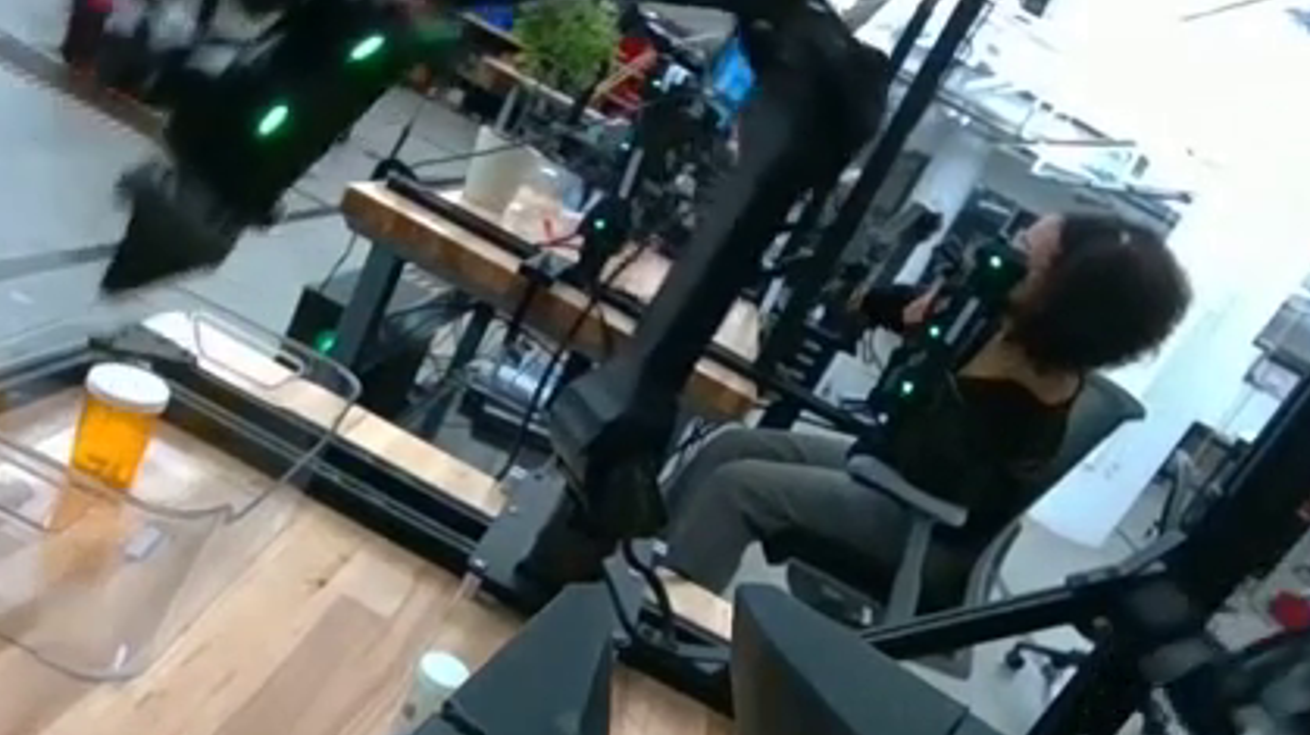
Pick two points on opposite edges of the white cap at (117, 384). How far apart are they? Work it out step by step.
Physical size ≈ 4.4 cm
Edge pixels: (88, 377), (166, 397)
Size in the image = √((166 − 88)² + (397 − 377)²) = 81 px
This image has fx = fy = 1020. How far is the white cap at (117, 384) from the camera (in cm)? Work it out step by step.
Depth = focal length × physical size ÷ size in the image = 1020 × 4.4 ÷ 81 = 55.4 cm
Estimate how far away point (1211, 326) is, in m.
4.55
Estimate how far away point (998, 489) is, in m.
1.93
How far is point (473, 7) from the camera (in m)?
0.49
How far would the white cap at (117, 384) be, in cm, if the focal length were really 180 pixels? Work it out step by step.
Depth = focal length × physical size ÷ size in the image = 180 × 4.4 ÷ 81 = 9.8 cm
